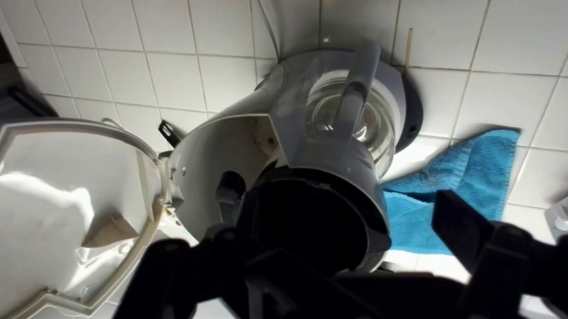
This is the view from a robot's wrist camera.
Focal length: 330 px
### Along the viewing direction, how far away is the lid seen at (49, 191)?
259 mm

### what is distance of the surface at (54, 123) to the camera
226 mm

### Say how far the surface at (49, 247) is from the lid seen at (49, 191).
61 mm

